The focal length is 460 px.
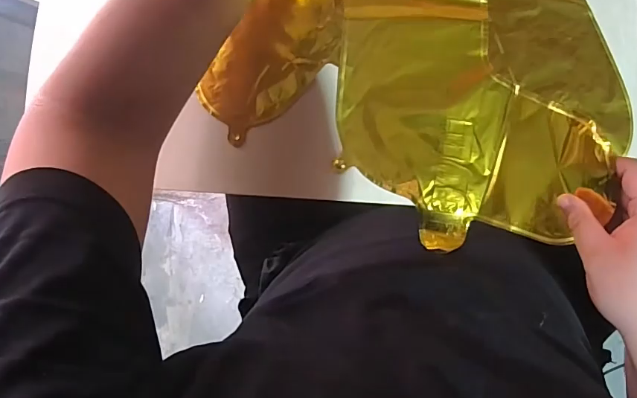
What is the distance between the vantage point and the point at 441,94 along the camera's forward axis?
0.366 meters

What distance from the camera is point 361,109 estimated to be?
1.249ft

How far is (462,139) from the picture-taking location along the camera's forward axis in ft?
1.205

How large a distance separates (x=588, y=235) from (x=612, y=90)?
14.6 cm

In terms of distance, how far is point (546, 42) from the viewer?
0.349 meters

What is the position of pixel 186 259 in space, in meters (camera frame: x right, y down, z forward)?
(-0.394, 0.179, 1.315)

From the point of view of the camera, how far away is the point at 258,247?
0.603m

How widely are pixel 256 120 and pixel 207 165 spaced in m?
0.059

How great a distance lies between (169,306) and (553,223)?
1238 millimetres

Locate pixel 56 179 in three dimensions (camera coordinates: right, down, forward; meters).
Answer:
(-0.143, -0.010, 0.219)

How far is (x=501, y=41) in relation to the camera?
1.165 feet

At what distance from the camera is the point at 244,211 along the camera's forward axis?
61.2cm

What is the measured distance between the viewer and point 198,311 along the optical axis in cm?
131.4

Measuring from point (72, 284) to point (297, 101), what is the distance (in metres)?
0.252

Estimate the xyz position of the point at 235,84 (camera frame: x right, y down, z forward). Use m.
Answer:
(-0.075, -0.103, 0.398)

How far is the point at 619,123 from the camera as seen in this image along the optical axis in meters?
0.344
